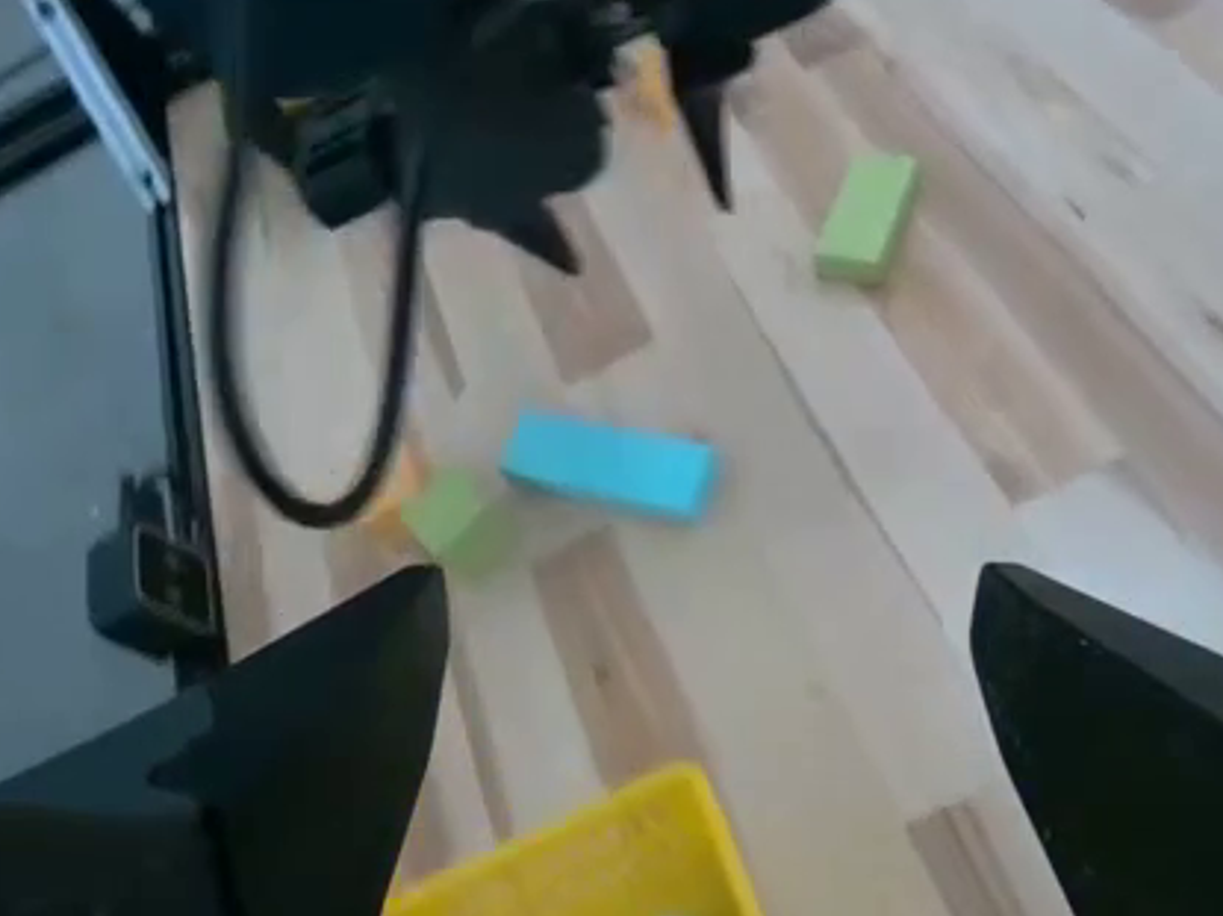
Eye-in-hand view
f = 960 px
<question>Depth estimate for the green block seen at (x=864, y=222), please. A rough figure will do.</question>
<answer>16 in, roughly.</answer>
